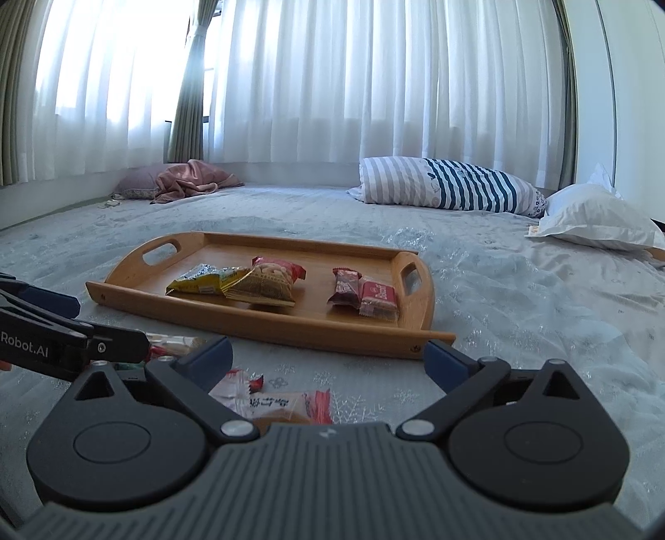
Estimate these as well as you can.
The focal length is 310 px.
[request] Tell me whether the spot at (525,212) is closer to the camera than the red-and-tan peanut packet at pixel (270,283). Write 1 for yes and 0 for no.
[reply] 0
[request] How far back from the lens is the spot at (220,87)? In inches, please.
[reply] 63.7 inches
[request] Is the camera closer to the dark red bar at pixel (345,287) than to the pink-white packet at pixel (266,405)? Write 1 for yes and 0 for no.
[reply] 0
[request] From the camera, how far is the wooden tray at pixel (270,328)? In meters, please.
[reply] 0.248 meters
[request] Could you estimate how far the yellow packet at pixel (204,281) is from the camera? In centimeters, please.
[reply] 30.6 centimeters
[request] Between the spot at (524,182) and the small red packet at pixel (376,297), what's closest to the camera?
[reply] the small red packet at pixel (376,297)
